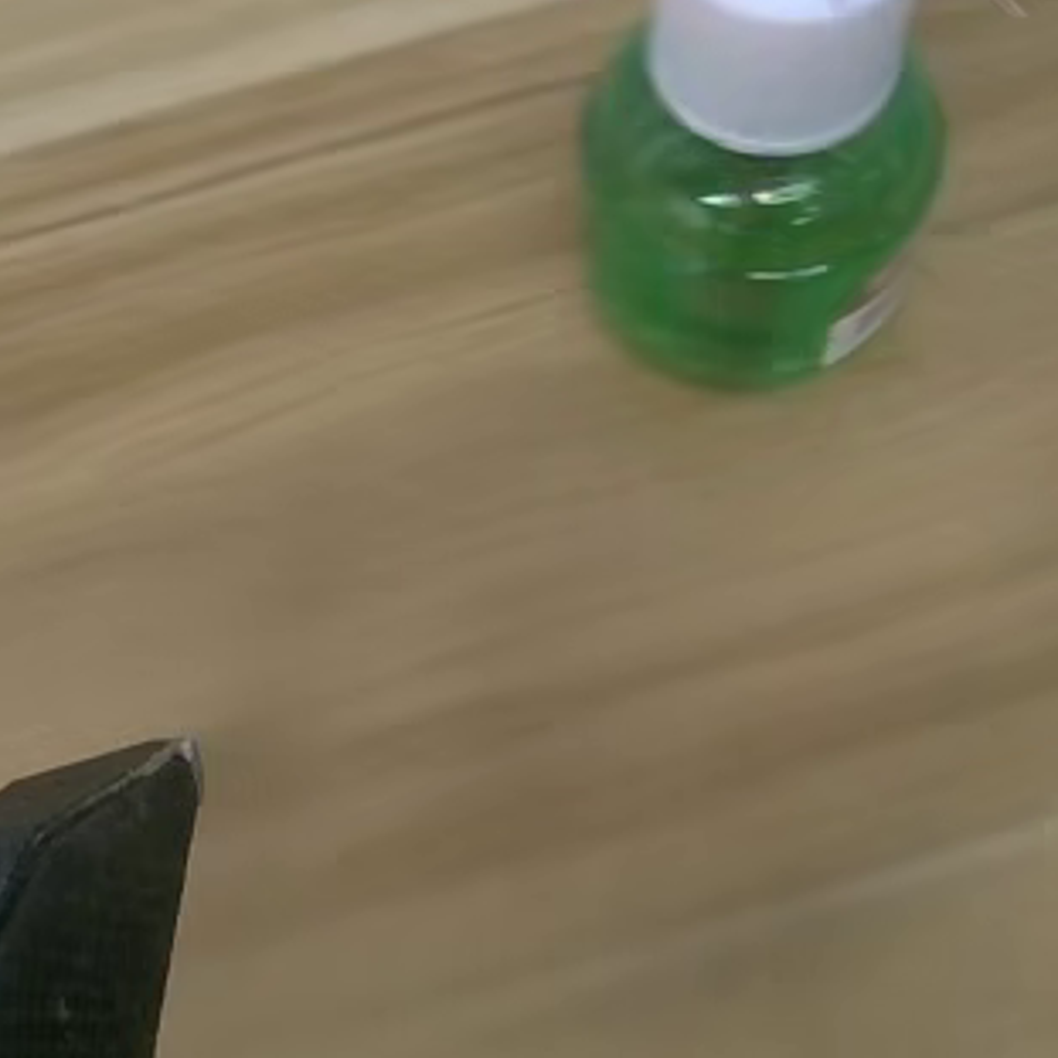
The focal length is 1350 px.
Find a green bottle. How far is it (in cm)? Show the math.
Position in the image: (763, 134)
Opposite edges: (586, 120), (940, 120)
Size in the image = 940 − 586 = 354 px
True size ≈ 4.2 cm
Depth = focal length × true size / size in the image = 1350 × 4.2 / 354 = 16.0 cm
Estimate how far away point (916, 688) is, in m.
0.158
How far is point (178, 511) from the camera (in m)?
0.174
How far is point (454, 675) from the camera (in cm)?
16.3
